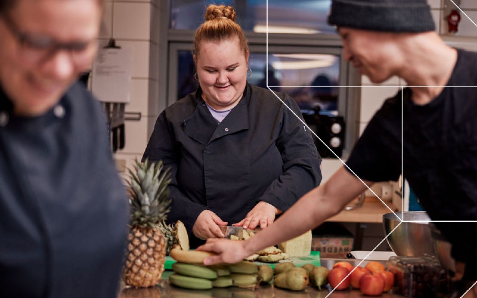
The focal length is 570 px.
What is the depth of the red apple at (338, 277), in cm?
136.7
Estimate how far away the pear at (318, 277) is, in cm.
139.0
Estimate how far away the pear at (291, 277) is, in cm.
135.8
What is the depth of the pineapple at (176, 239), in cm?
162.1
